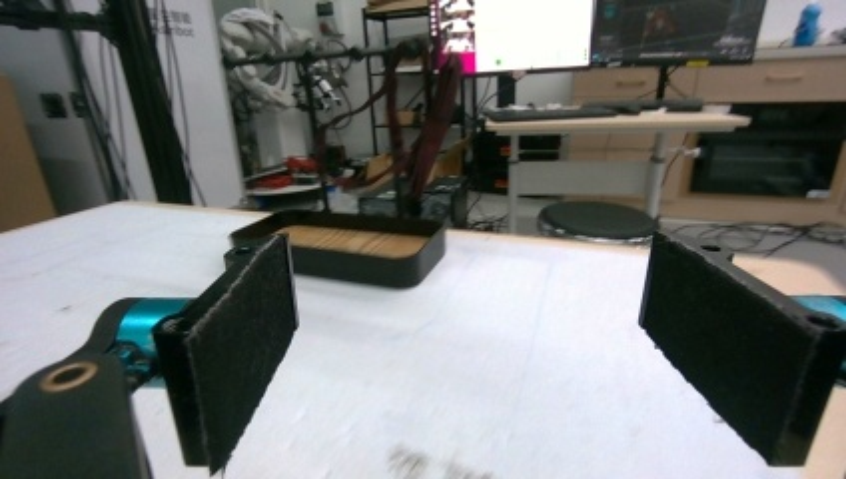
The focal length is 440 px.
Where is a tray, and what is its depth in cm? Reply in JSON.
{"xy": [368, 262], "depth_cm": 36.4}
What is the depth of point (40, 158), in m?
2.05
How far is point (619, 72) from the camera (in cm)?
226.7
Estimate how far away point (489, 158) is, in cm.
295.9
